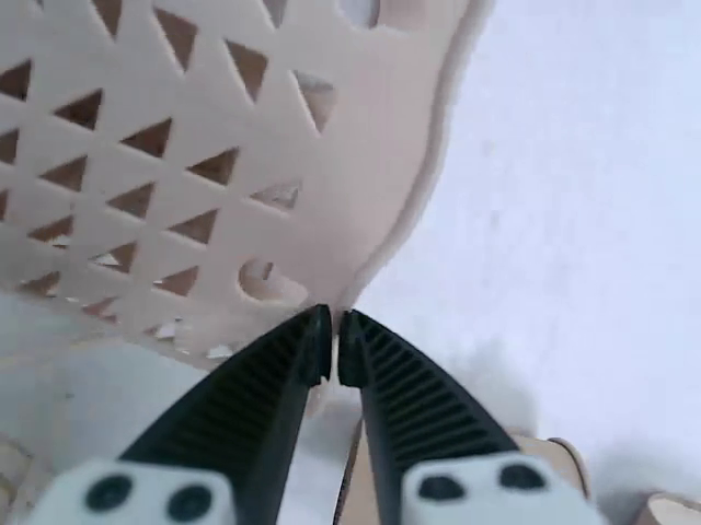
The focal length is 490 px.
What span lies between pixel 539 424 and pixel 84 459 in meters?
0.21

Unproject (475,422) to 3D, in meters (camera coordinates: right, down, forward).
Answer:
(0.021, 0.030, 0.092)

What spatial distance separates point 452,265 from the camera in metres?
0.20

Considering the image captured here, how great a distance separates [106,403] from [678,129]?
0.841 feet

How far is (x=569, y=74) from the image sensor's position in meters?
0.18

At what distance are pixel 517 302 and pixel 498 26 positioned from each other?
0.10 meters

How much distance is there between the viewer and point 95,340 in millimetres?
209

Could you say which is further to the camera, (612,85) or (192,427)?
(612,85)

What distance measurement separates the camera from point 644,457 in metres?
0.23

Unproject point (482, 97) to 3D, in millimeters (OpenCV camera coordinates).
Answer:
(44, -59, 178)

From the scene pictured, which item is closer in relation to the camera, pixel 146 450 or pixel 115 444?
pixel 146 450

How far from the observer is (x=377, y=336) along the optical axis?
12.4 cm

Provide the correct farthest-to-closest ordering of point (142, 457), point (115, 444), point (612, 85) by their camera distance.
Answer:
point (115, 444) > point (612, 85) > point (142, 457)

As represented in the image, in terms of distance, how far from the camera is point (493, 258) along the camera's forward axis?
19.8 cm

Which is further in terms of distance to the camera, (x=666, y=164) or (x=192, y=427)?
(x=666, y=164)

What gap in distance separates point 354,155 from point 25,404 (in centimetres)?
19.4

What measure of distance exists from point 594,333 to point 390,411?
0.479ft

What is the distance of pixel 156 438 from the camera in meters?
0.09

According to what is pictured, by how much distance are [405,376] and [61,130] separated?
0.343ft

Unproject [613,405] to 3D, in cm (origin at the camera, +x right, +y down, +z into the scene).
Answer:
(11.2, 6.3, 22.0)

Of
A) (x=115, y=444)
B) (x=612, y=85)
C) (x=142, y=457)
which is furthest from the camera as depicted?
(x=115, y=444)

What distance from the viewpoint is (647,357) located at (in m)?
0.21

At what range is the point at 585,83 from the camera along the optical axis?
0.18 metres
